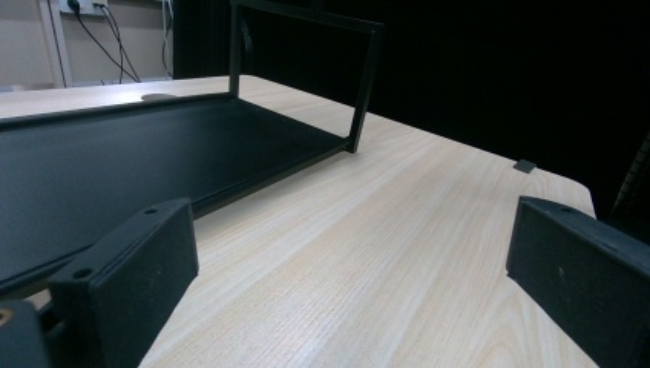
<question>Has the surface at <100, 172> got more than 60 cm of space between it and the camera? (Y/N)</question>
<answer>N</answer>
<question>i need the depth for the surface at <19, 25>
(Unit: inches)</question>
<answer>47.4 in</answer>
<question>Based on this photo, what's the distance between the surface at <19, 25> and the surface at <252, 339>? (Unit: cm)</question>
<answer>164.0 cm</answer>
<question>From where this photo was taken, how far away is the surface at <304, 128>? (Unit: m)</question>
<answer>0.395 m</answer>
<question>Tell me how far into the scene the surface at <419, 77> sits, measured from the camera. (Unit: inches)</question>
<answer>40.8 in</answer>
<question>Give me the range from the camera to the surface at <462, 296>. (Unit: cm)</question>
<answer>19.8 cm</answer>
